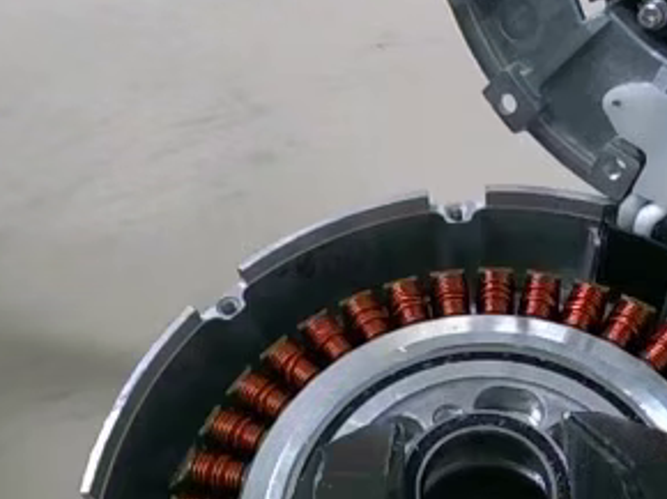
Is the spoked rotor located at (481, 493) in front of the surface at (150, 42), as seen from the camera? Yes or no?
yes
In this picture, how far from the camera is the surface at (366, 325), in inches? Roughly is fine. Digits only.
5
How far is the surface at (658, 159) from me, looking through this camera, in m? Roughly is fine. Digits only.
0.11
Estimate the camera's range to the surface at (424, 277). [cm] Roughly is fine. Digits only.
12
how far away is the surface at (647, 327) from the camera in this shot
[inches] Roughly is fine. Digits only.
5
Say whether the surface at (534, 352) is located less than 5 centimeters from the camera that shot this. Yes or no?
no
